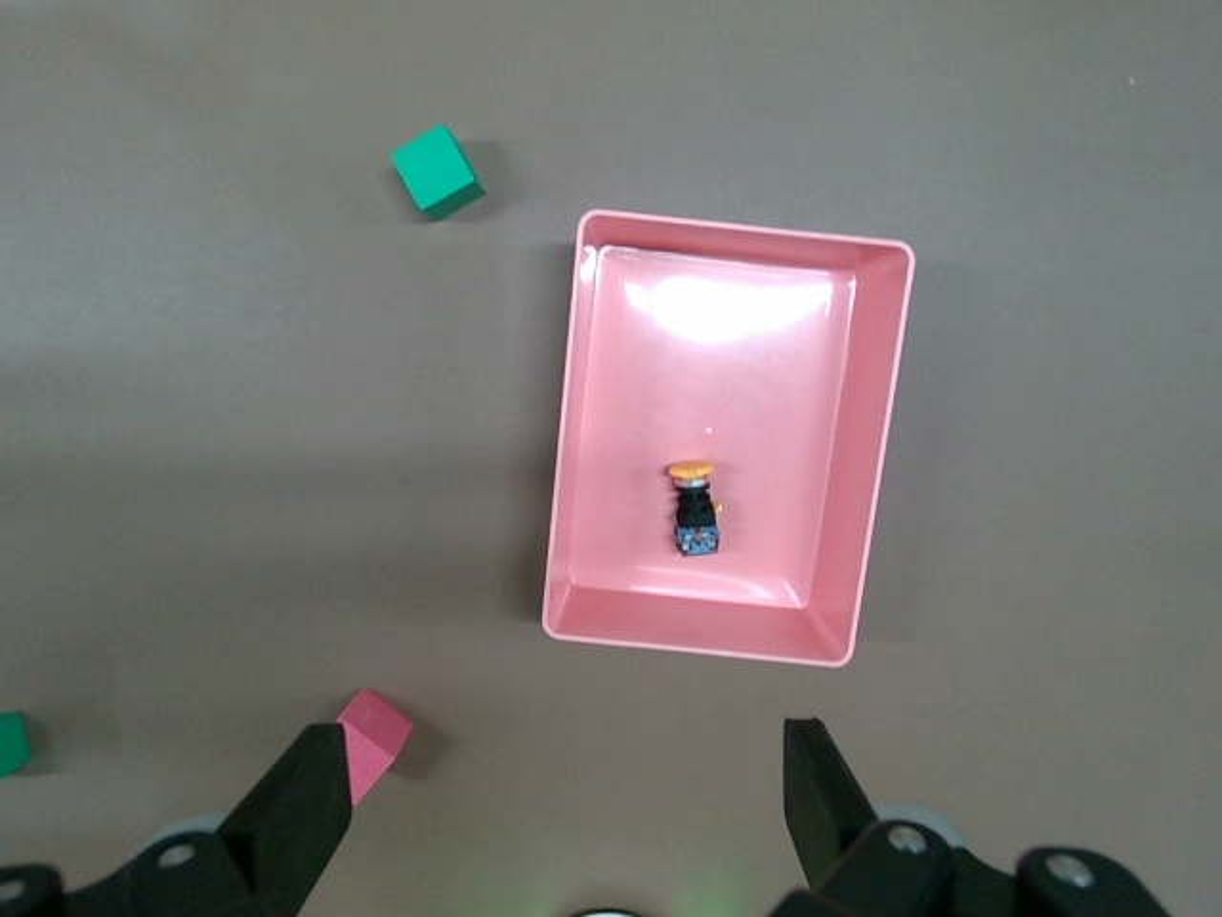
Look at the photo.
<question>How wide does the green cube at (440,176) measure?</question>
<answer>2 inches.</answer>
